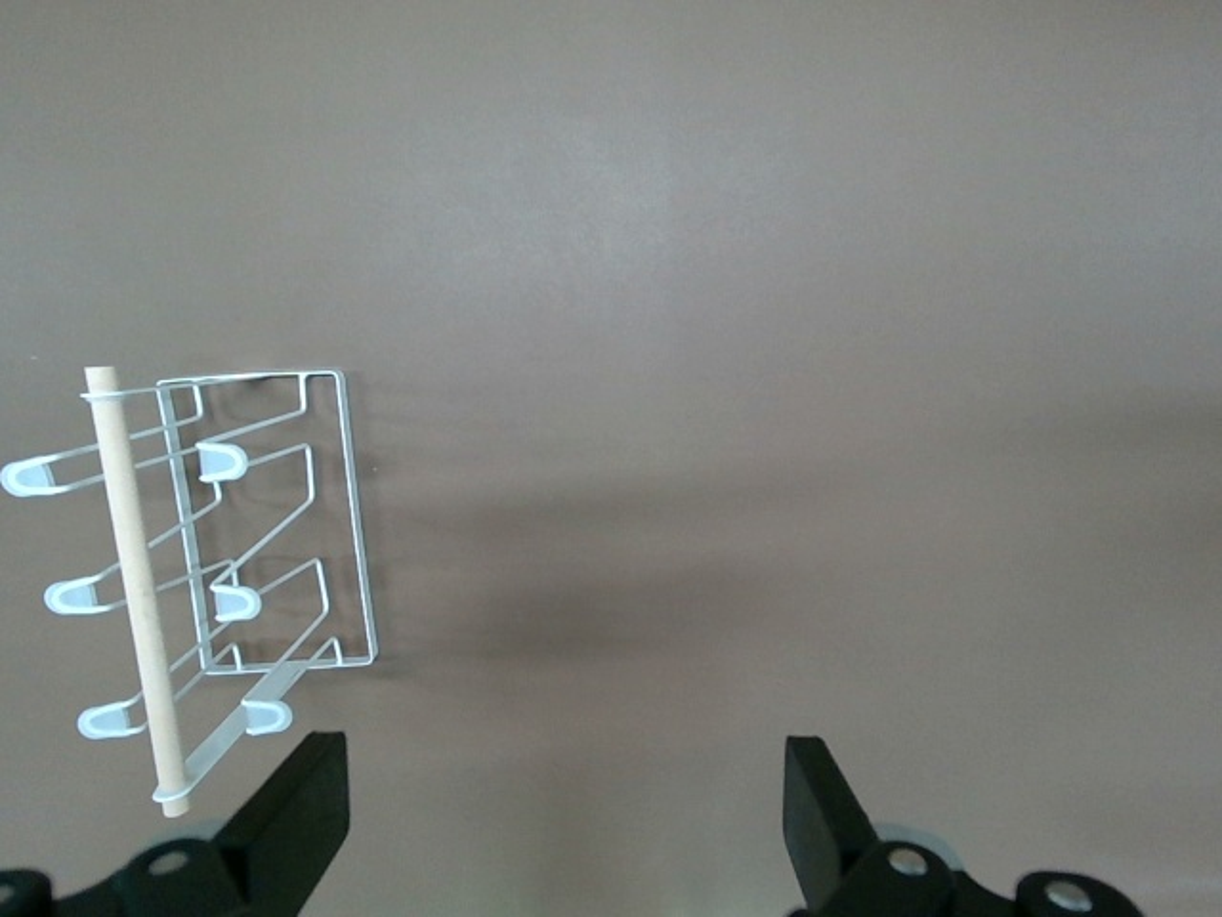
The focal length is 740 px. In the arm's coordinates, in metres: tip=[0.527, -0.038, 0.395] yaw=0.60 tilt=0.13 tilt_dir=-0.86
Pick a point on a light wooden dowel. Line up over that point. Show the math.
Light wooden dowel: pixel (100, 377)
Going straight down, the gripper lands at: (595, 439)
Error right in the picture ≈ -0.243 m
Error up in the picture ≈ 0.068 m
Picture right, in the arm's axes = (cos(yaw), sin(yaw)) = (cos(0.60), sin(0.60)) = (0.825, 0.565)
Picture up, in the arm's axes = (-sin(yaw), cos(yaw)) = (-0.565, 0.825)
Move = error right * picture right + error up * picture up = -0.243 * (0.825, 0.565) + 0.068 * (-0.565, 0.825) = (-0.239, -0.081) m
New position = tip + move = (0.527, -0.038) + (-0.239, -0.081) = (0.288, -0.119) m
Length of the move = sqrt((-0.239)^2 + (-0.081)^2) = 0.252 m
Lined up already (within 0.02 m)? 0.252 >= 0.02, so no
